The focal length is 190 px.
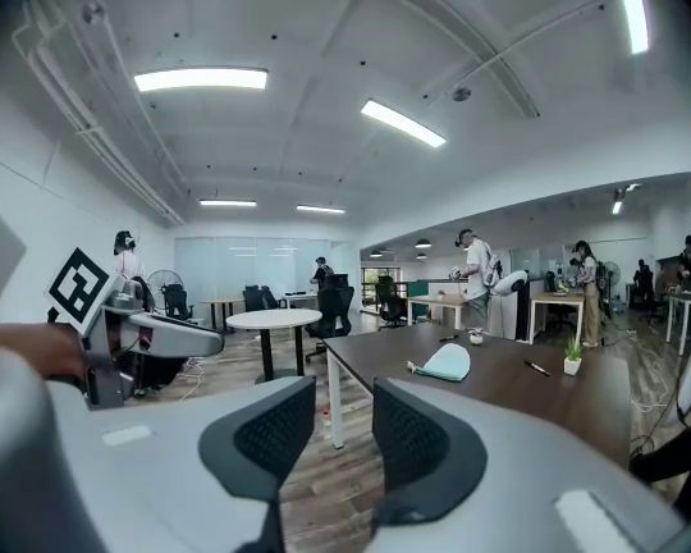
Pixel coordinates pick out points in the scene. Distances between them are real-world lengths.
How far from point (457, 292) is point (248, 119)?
14.189ft

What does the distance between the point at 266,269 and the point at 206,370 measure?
10.843 feet

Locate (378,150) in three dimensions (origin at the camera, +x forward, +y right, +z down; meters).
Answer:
(3.525, 0.666, -2.566)

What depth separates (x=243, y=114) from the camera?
229.0 cm

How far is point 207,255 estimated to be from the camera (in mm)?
4284

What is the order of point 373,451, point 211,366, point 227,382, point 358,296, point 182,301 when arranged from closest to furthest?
point 373,451 < point 227,382 < point 211,366 < point 182,301 < point 358,296

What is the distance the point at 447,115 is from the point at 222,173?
14.978 feet

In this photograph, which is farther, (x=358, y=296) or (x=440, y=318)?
(x=358, y=296)

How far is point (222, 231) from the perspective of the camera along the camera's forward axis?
4480mm

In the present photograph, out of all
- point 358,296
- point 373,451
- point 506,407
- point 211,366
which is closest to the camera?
point 506,407

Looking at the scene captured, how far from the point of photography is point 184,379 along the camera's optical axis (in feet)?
5.48

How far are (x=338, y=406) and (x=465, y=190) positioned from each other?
360.5 cm

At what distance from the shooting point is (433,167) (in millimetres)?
3361

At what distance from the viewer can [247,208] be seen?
4.80m

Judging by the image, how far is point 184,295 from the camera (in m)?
3.22

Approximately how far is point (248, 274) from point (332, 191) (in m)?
3.18

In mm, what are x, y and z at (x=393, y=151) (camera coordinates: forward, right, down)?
(3522, 981, -2554)

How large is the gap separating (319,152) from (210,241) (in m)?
3.43

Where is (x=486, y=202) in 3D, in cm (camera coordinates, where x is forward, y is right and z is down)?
(256.5, 222.6, -117.5)

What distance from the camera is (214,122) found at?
2256 mm

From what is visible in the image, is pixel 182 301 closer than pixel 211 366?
No

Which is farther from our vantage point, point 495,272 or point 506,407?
point 495,272

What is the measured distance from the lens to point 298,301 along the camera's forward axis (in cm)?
484.1
